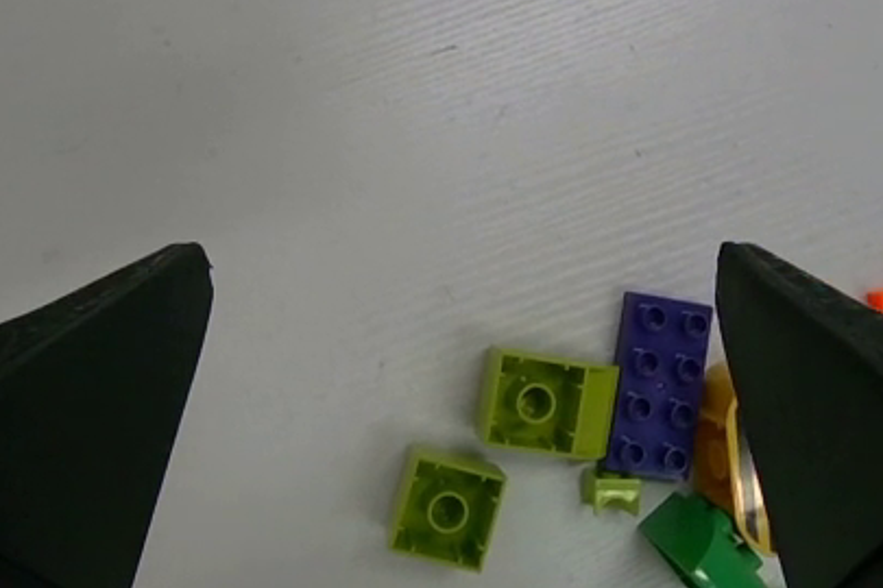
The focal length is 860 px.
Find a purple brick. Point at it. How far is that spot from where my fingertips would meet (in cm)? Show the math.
Where the fingertips would meet: pixel (456, 262), depth ≈ 14.9 cm
Purple brick: pixel (661, 347), depth ≈ 30.6 cm
Forward = object depth - fingertip depth = 30.6 - 14.9 = 15.7 cm
Right of the fingertips ≈ 6.7 cm
Down from the fingertips ≈ 4.8 cm
Distance = sqrt(forward^2 + right^2 + down^2) = sqrt(15.7^2 + 6.7^2 + 4.8^2) = 17.7 cm
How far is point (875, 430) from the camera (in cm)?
8.9
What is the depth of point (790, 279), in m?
0.120
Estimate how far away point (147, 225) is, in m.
0.288
